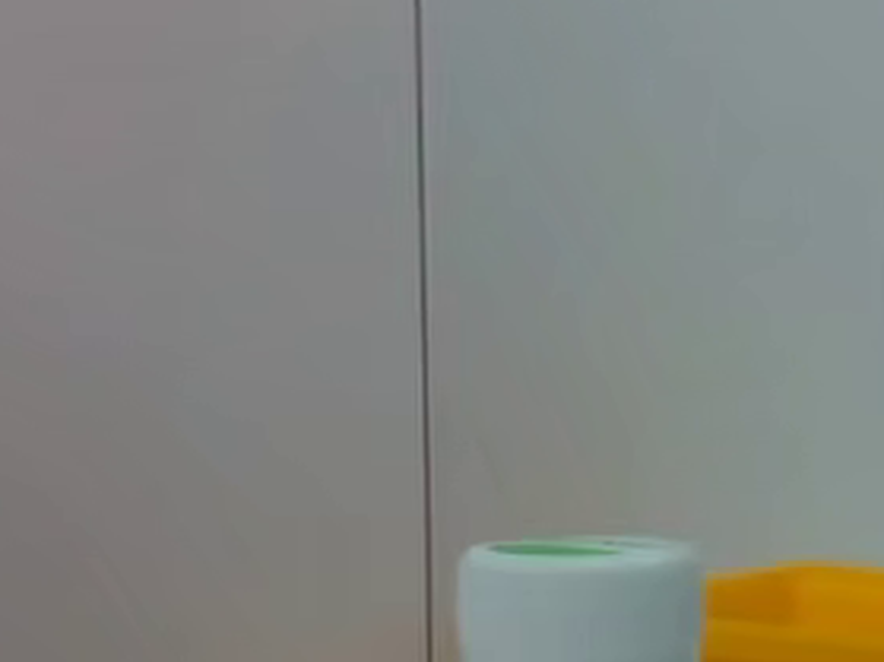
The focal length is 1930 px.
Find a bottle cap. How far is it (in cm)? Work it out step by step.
Pixel: (565, 622)
Edges: (461, 622), (701, 622)
Apparent span = 701 - 461 = 240 px
Physical span: about 3.0 cm
Depth = focal length * physical span / apparent span = 1930 * 3.0 / 240 = 24.1 cm
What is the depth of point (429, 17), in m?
0.652
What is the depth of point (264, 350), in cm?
60.3
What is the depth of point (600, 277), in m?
0.724
